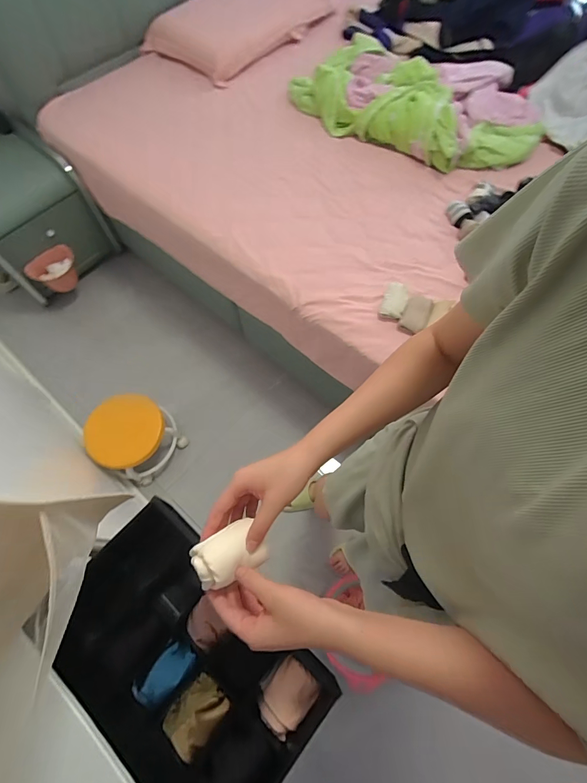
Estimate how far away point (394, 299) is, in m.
0.959
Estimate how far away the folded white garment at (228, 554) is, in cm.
38.1
